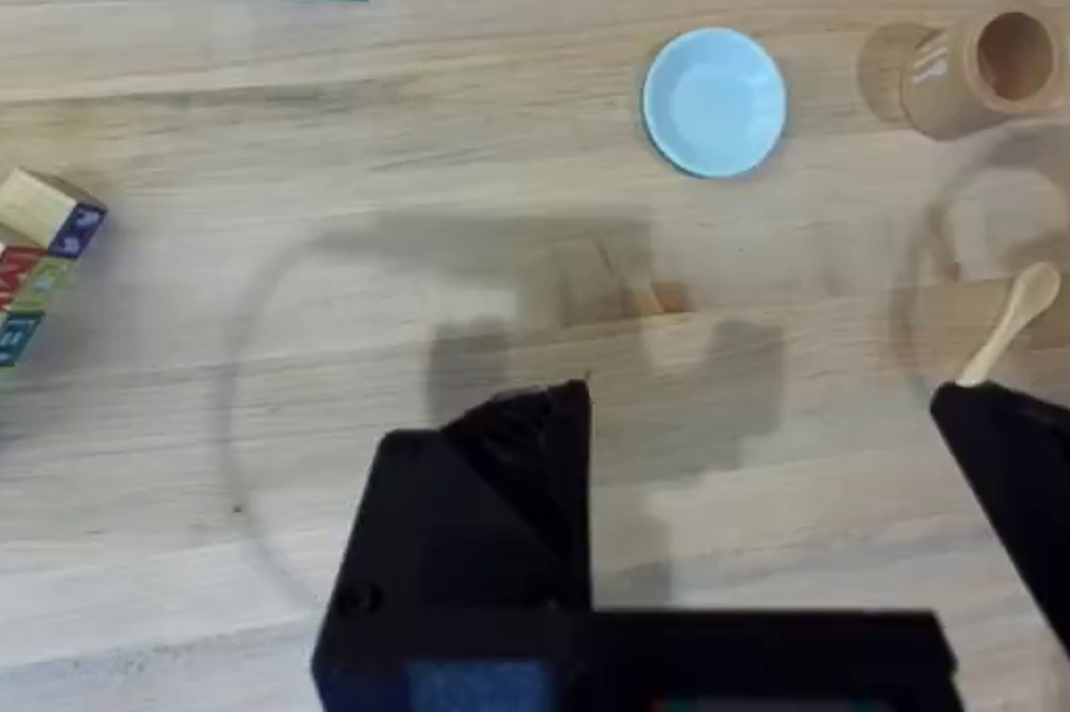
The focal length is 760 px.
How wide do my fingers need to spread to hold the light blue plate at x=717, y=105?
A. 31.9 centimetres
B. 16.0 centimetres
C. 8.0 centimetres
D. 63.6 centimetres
C. 8.0 centimetres
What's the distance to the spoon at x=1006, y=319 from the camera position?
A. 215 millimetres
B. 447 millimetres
B. 447 millimetres
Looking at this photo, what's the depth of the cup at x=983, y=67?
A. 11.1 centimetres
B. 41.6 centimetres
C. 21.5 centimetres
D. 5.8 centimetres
B. 41.6 centimetres
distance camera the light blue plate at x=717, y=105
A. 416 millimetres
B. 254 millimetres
A. 416 millimetres
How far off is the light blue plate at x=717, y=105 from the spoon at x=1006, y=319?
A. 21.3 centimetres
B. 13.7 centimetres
A. 21.3 centimetres
